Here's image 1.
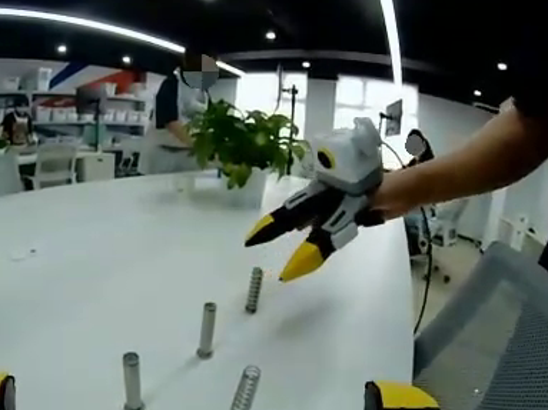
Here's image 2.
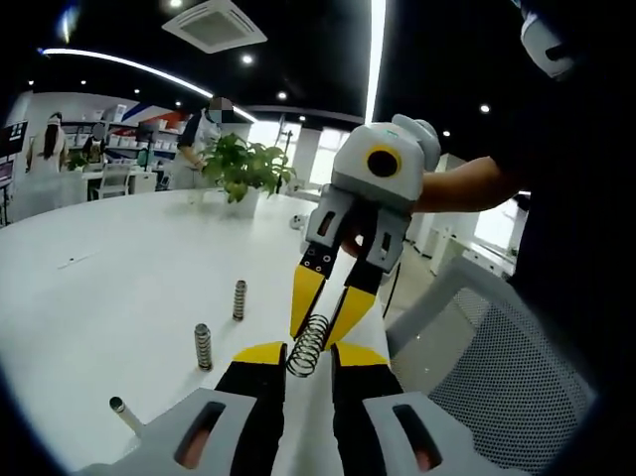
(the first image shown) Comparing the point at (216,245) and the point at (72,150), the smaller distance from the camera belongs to the point at (216,245).
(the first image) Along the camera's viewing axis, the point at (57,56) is 3813 millimetres out.
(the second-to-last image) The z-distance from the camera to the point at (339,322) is 363 millimetres.
